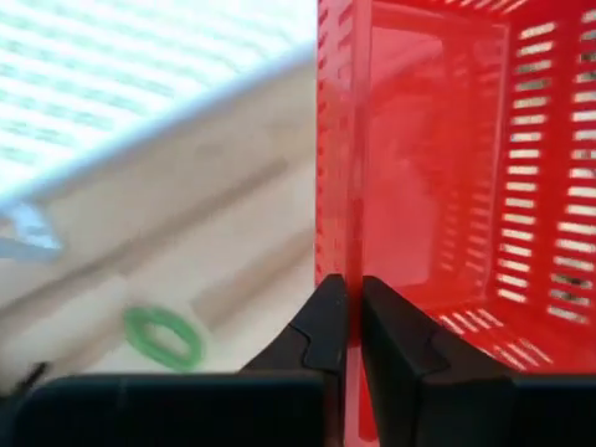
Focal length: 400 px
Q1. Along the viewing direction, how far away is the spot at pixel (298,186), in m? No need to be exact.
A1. 0.34 meters

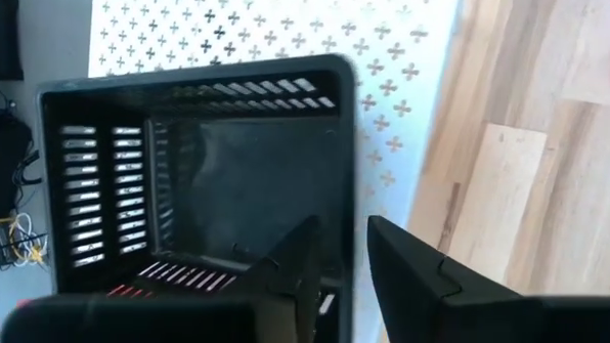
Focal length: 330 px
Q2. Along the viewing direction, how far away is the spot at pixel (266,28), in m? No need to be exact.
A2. 0.17 meters

